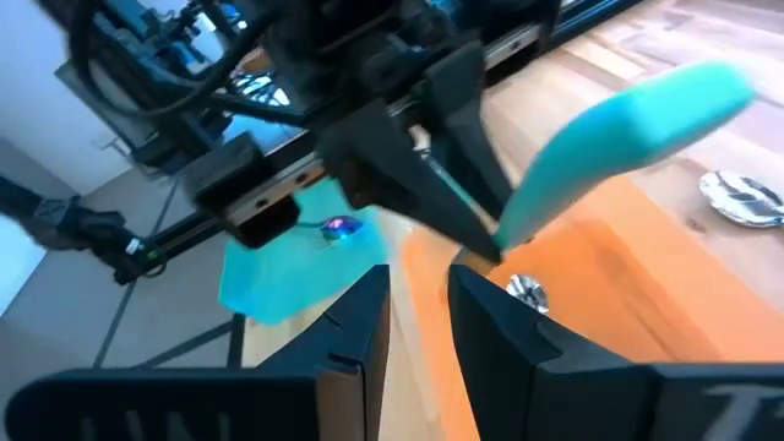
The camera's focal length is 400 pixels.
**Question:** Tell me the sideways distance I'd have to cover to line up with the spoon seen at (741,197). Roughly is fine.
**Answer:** The TCP must translate sideways to align with the spoon seen at (741,197), by 26 cm to the right.

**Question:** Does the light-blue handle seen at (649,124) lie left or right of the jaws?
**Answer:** With the gripper as reference, the light-blue handle seen at (649,124) sits to the right.

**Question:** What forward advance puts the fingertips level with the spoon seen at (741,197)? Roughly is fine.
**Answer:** Looking down the gripper's axis, the fingertips are behind the spoon seen at (741,197) by 20 cm.

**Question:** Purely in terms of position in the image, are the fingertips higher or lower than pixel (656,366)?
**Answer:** The fingertips are higher in the image.

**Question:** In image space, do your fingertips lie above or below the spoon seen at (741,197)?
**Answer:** In the photo, the fingertips are below the spoon seen at (741,197).

